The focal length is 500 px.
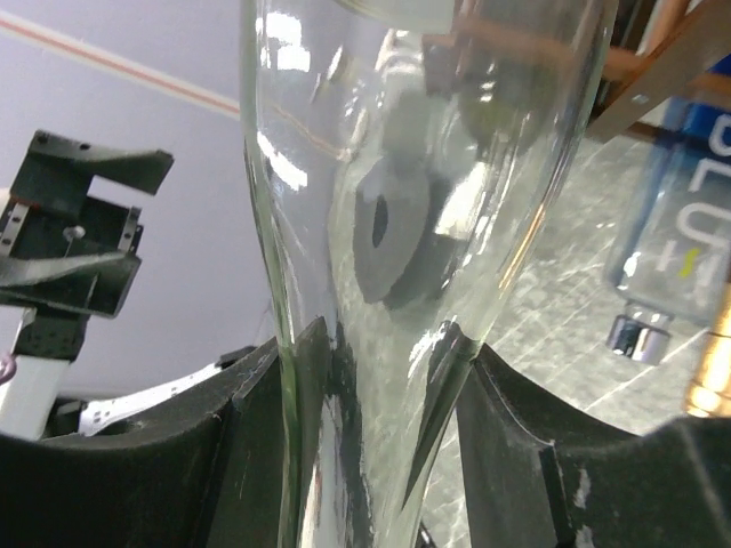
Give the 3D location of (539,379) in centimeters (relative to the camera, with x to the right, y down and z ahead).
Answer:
(16.0, 9.6, 44.3)

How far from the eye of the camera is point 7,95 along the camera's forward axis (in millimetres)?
704

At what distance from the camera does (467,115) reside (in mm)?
86

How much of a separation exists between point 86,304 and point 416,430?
1.248 feet

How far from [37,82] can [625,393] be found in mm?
822

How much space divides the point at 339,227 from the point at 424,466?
0.058 metres

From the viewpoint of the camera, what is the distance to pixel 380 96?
8.6 cm

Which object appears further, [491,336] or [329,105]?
[491,336]

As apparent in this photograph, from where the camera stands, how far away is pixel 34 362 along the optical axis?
0.540m

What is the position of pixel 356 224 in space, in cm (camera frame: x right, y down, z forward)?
(-0.1, -0.9, 9.1)

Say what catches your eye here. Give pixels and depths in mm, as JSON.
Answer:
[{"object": "wine bottle", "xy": [409, 228], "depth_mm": 90}, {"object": "blue bottle", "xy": [695, 228], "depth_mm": 265}]

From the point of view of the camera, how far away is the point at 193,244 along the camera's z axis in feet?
2.950

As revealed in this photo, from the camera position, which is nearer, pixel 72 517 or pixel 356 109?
pixel 72 517

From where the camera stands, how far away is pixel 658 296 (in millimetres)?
275

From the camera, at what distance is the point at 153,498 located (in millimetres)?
57

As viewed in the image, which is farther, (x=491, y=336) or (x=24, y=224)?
(x=491, y=336)

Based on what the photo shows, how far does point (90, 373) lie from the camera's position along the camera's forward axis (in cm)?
92.3

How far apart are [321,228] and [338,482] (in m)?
0.058
